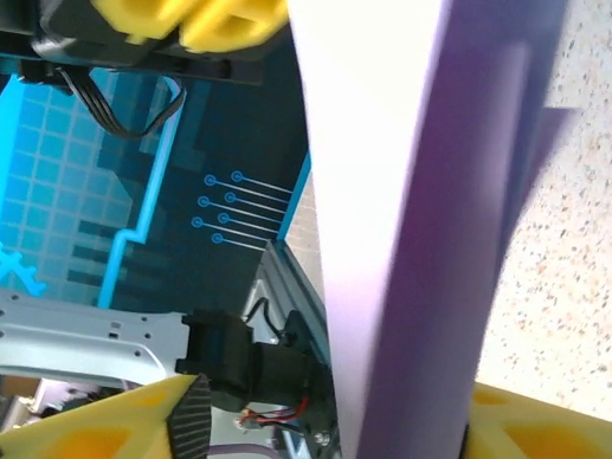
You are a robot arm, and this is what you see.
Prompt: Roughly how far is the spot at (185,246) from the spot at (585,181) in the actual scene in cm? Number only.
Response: 62.6

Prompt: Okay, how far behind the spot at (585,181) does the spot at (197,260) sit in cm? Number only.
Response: 52.4

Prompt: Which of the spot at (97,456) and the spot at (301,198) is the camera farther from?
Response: spot at (301,198)

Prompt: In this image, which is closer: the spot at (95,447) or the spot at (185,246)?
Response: spot at (95,447)

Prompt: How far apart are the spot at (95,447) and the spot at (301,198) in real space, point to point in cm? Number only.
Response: 63.7

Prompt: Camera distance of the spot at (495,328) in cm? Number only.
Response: 29.5

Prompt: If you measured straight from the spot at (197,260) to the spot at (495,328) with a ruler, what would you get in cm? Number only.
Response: 57.6

